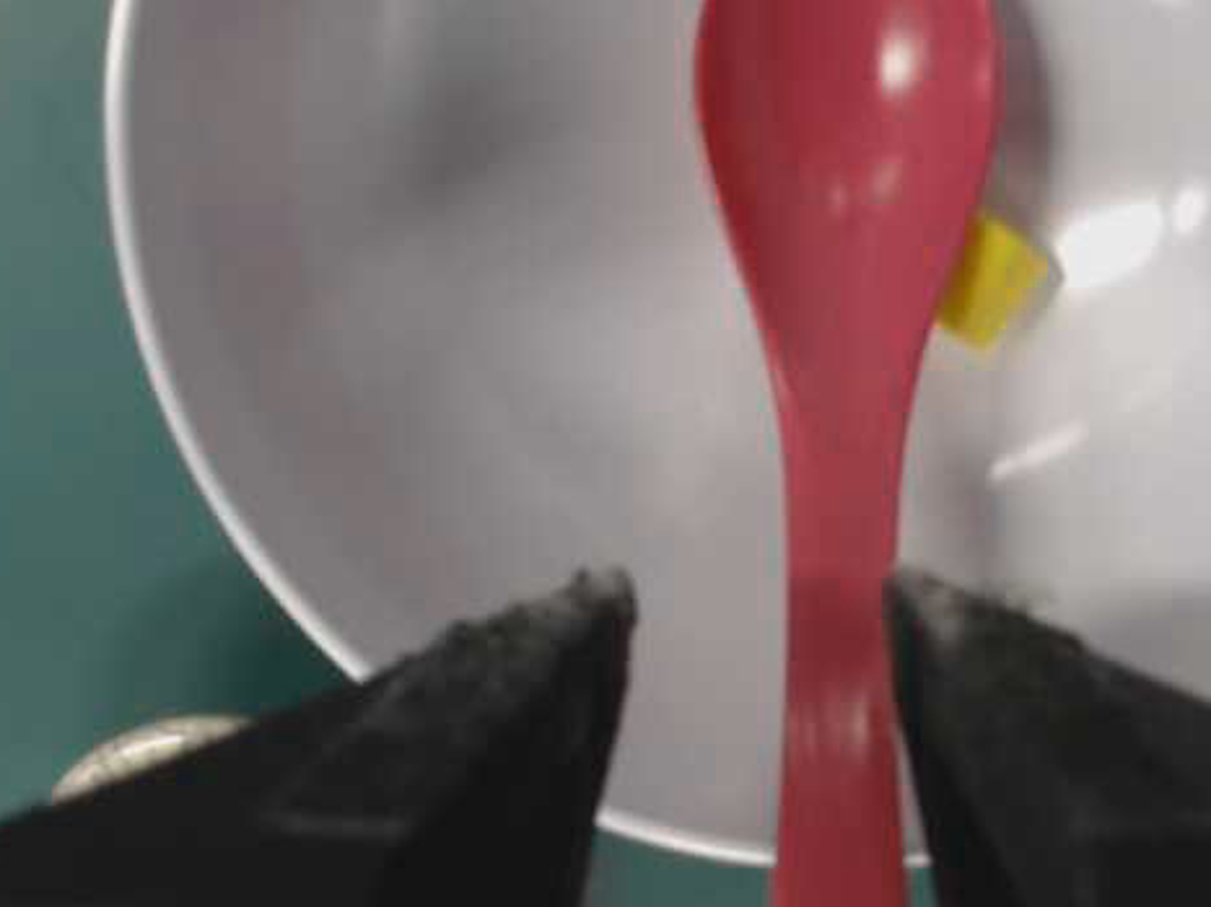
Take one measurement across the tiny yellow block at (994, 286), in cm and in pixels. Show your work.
Physical size ≈ 1.5 cm
Endpoints: (966, 343), (1021, 234)
Size in pixels = √((1021 − 966)² + (343 − 234)²) = 122 px
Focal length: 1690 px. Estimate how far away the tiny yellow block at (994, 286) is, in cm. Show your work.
Depth = focal length × physical size ÷ size in pixels = 1690 × 1.5 ÷ 122 = 20.8 cm
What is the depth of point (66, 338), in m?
0.254
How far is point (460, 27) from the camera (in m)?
0.205
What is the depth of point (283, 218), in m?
0.193
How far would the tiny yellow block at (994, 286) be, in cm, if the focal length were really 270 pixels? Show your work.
Depth = focal length × physical size ÷ size in pixels = 270 × 1.5 ÷ 122 = 3.3 cm
